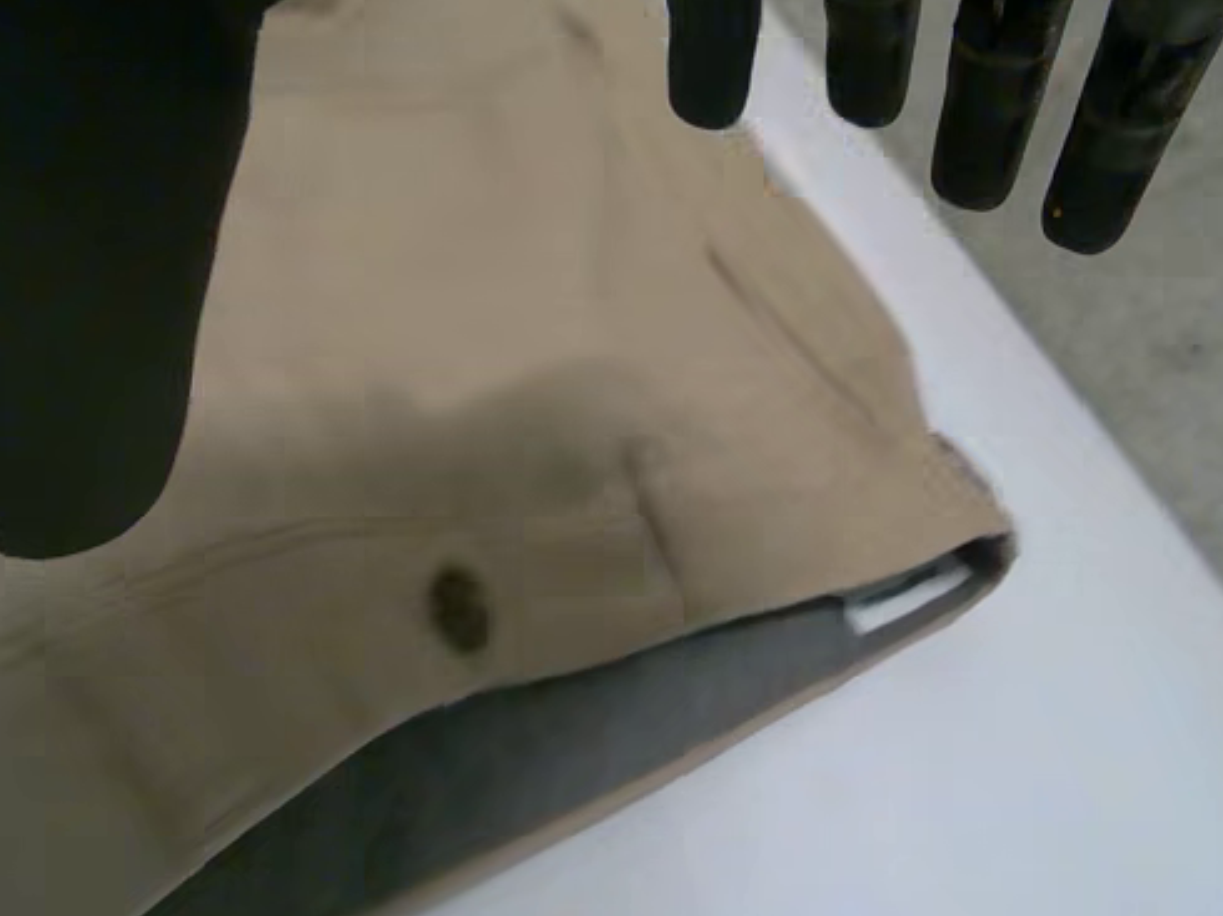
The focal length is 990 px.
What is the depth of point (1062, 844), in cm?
33.9
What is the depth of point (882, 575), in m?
0.36
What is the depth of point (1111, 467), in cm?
64.4
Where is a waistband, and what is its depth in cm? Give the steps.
Position in the image: (510, 730)
Edge pixels: (435, 711), (512, 862)
Size in the image = sqrt((512 - 435)**2 + (862 - 711)**2) = 169 px
Physical size ~ 3.6 cm
Depth = focal length * physical size / size in the image = 990 * 3.6 / 169 = 21.1 cm
